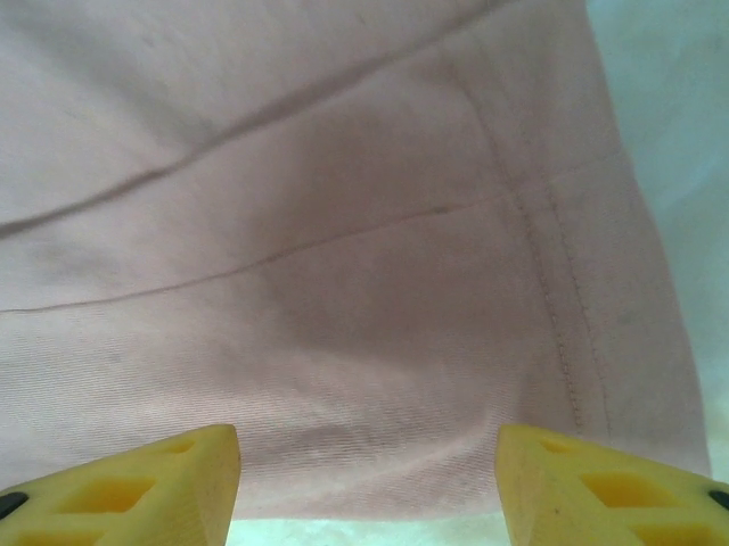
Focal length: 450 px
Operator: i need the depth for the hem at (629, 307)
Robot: 11.0cm.
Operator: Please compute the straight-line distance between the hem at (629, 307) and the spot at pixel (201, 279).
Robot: 11.4cm.
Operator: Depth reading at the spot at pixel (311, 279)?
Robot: 12.2cm.
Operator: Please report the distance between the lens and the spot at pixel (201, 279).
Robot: 12.8cm.
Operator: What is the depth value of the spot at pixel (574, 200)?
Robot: 10.7cm.
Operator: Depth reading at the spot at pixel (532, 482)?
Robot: 7.5cm.
